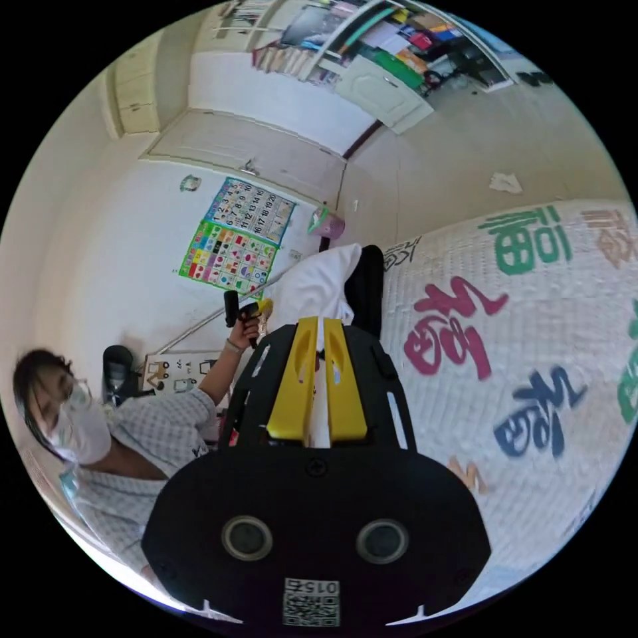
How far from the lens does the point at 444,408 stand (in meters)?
0.197

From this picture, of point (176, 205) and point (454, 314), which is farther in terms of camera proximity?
point (176, 205)

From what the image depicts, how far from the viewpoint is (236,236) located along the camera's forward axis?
4.694 feet

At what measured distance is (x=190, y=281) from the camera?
1298mm

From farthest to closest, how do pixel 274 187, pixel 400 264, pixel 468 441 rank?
pixel 274 187
pixel 400 264
pixel 468 441

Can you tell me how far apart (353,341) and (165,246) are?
181.6 centimetres

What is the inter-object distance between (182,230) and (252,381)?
1.814 meters

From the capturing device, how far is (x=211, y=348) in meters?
1.415

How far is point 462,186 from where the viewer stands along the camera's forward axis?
61.5cm

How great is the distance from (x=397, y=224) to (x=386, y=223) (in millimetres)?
116

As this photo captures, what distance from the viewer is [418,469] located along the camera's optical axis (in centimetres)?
4.2

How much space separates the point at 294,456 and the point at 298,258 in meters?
1.782

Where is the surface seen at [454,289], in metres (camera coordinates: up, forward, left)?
(0.048, 0.219, -0.186)

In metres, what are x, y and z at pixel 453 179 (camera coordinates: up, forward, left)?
(0.755, 0.655, -0.700)

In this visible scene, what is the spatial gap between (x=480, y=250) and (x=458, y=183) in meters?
0.898

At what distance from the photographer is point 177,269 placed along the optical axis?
4.059 feet

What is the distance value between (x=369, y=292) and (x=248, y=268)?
1.426 meters

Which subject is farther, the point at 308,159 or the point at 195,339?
the point at 308,159

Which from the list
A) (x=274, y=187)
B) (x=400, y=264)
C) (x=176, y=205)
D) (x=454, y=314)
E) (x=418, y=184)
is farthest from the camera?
(x=274, y=187)

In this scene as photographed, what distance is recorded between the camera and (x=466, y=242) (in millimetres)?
207

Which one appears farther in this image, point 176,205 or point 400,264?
point 176,205

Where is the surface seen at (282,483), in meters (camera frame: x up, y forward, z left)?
(-0.044, 0.040, 0.010)

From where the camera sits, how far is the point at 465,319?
19.9cm
